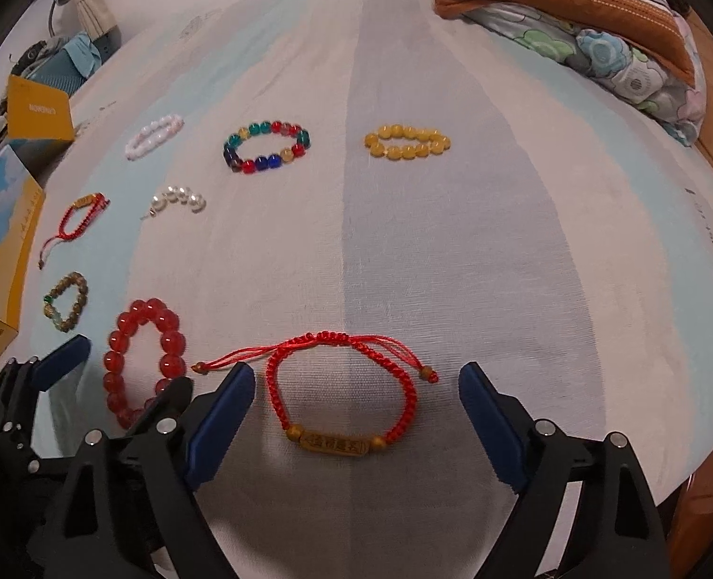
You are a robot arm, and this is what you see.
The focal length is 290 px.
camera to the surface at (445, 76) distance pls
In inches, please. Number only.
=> 10.3
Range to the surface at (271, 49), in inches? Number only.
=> 13.0
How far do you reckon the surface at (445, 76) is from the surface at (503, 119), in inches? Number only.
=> 4.1
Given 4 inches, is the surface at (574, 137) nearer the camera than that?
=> No
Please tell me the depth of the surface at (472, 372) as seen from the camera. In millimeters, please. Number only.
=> 101
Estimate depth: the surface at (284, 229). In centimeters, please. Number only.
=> 16.1
